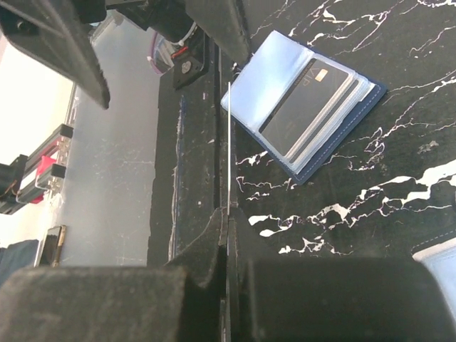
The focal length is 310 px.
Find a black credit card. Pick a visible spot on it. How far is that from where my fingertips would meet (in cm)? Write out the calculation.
Where the fingertips would meet: at (229, 213), depth ~ 14.9 cm
Black credit card: at (322, 78), depth ~ 26.7 cm
Forward = object depth - fingertip depth = 26.7 - 14.9 = 11.8 cm
Right of the fingertips ~ 7.9 cm
Down from the fingertips ~ -10.2 cm
Straight-line distance = sqrt(forward**2 + right**2 + down**2) = sqrt(11.8**2 + 7.9**2 + (-10.2)**2) = 17.5 cm
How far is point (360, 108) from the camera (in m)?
0.24
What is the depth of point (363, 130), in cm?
24.6
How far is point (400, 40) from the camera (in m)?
0.25
